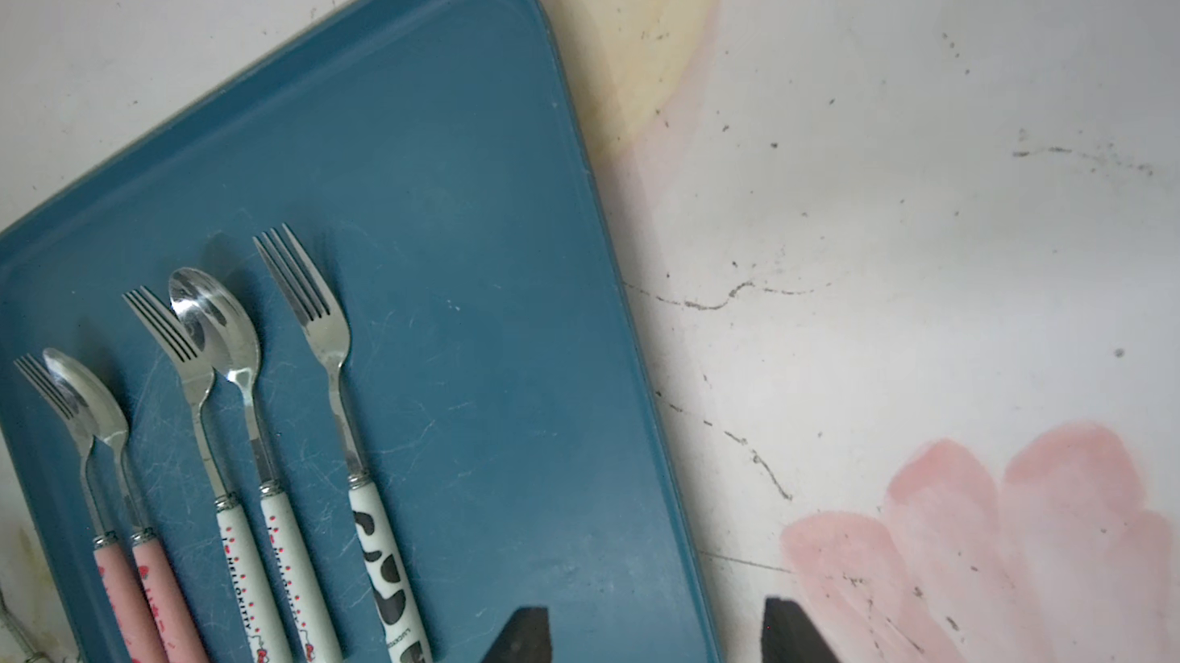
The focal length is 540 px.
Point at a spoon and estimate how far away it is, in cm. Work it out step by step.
Location: (219, 326)
Endpoints: (194, 268), (341, 654)
Span in the image = sqrt((341 - 194)^2 + (654 - 268)^2) = 413 px
Actual span ≈ 17.1 cm
Depth = focal length * actual span / span in the image = 540 * 17.1 / 413 = 22.4 cm
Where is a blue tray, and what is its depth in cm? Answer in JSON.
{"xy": [396, 138], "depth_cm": 20.4}
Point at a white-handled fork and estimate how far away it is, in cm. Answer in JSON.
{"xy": [289, 263], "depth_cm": 22.4}
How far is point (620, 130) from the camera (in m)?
0.178
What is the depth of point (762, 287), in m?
0.171
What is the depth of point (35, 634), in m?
0.363
